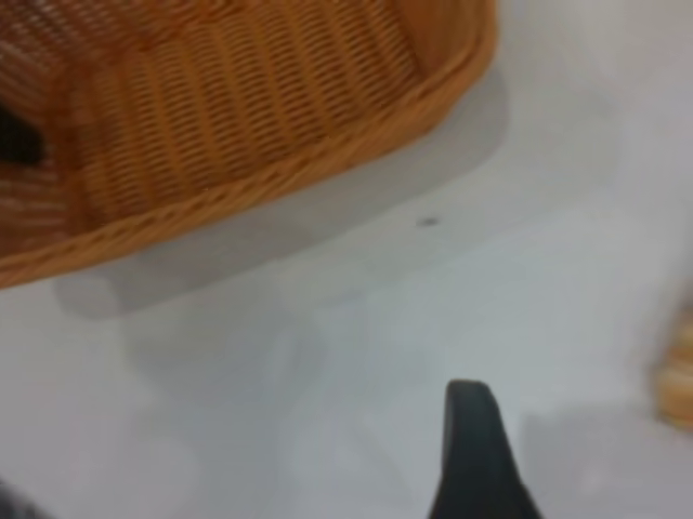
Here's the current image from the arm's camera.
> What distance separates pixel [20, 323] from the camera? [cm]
42.6
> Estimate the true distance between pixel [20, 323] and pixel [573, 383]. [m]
0.335
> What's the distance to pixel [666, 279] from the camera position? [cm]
32.0
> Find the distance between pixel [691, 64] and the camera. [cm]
34.4
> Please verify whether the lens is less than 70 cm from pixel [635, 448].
yes
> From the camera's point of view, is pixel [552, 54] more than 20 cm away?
yes
